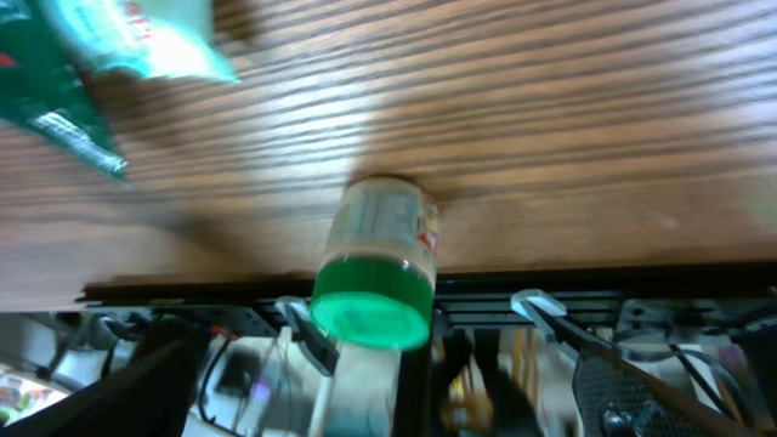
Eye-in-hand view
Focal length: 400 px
**Question:** Sweeping the packet at <46, 107> away from the green-lidded jar means moving it which way in the image, left or right?
**Answer:** Left

**Question:** Which side of the packet at <46, 107> needs a block so the green-lidded jar can't slide sideways into it, left or right, from the camera's view?
**Answer:** Right

**Question:** To drag a selection box from the center of the green-lidded jar to the center of the packet at <46, 107> in top-origin pixel coordinates, would the y displacement be negative or positive?
**Answer:** Negative

**Question:** With a gradient filter shading the lower part of the frame, which of the packet at <46, 107> or the green-lidded jar receives heavier shading?
**Answer:** The green-lidded jar

